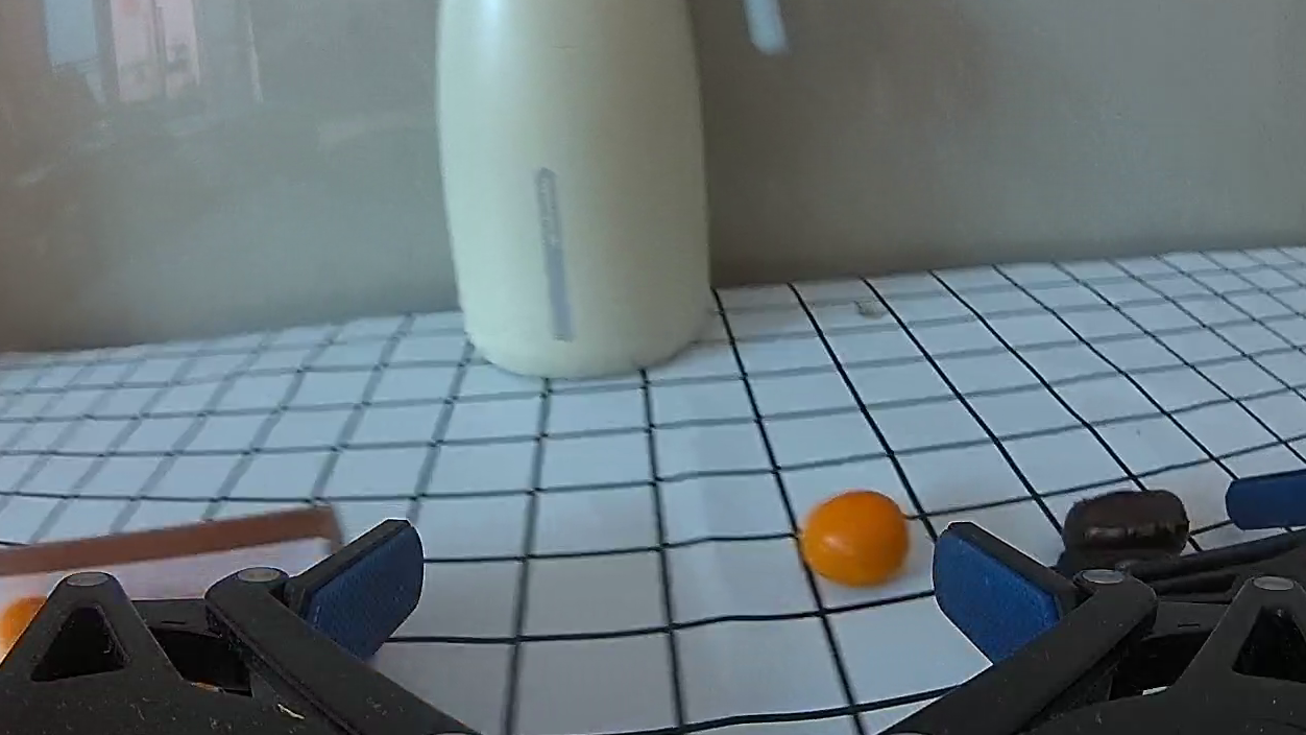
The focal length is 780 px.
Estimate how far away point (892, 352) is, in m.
0.389
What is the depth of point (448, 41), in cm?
33.4
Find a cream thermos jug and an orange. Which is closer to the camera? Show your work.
Cream thermos jug: pixel (567, 78), depth: about 32.1 cm
Orange: pixel (857, 530), depth: about 22.7 cm
Compare the depths: 22.7 < 32.1
Closer to the camera: orange
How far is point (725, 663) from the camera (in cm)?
21.3
